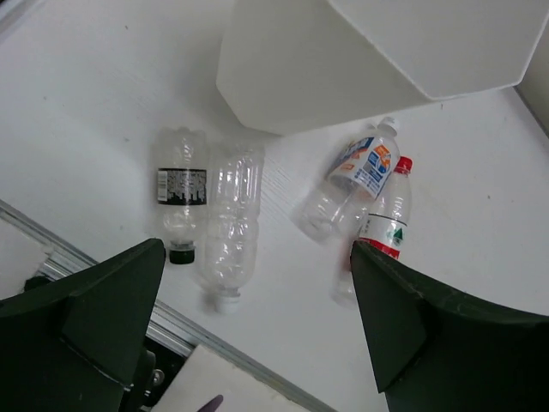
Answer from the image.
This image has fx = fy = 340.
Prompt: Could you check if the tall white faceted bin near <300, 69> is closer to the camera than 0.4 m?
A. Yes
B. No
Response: A

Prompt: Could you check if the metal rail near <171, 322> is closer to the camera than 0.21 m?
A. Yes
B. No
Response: B

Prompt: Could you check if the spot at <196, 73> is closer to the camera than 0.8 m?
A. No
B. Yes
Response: B

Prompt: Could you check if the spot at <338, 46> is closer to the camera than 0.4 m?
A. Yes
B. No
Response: A

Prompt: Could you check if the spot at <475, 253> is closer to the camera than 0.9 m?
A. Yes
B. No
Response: A

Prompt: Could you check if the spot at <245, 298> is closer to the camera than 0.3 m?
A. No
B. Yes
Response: A

